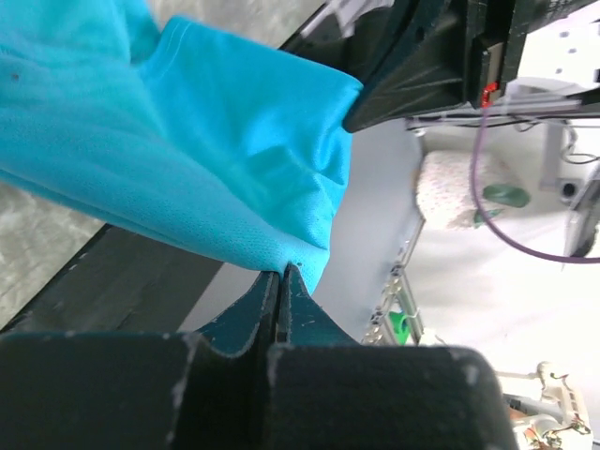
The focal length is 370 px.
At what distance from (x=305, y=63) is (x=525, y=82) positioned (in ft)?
0.992

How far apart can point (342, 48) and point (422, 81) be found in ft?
0.731

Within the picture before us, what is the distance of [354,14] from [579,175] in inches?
21.52

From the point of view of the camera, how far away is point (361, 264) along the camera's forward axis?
0.671 metres

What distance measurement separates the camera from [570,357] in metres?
1.349

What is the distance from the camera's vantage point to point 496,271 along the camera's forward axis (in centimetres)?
121.4

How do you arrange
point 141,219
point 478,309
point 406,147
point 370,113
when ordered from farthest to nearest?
1. point 478,309
2. point 406,147
3. point 370,113
4. point 141,219

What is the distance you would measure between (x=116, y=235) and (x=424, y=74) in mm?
258

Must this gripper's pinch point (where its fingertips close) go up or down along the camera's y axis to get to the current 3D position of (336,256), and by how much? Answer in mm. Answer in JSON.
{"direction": "down", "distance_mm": 29}

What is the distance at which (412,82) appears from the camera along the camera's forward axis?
0.742ft

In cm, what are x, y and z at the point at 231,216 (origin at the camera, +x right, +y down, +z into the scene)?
(-3.0, -0.5, 16.3)

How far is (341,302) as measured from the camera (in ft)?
2.046

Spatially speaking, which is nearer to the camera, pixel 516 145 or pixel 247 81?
pixel 247 81

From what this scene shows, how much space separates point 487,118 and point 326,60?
0.414 meters

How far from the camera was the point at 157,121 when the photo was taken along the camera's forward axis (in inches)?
9.52

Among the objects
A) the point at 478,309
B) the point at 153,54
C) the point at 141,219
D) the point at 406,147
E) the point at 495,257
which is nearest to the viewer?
the point at 141,219

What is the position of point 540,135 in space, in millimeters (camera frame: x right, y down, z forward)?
(513, -195, 771)

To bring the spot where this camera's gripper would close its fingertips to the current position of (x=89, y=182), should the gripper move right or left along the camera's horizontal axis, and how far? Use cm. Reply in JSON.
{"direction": "left", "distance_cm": 8.6}

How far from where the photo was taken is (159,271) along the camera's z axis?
1.092ft

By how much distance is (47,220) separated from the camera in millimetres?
259

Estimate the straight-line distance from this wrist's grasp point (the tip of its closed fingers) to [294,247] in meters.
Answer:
0.018

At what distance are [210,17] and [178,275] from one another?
25.0 cm

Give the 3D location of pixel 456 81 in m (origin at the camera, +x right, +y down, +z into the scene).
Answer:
(0.096, -0.089, 0.222)

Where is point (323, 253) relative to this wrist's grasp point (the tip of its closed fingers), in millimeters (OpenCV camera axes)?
(18, -5, 33)

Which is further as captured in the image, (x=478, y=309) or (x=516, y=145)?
(x=478, y=309)

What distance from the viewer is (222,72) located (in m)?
0.252

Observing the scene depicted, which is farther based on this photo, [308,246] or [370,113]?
[370,113]
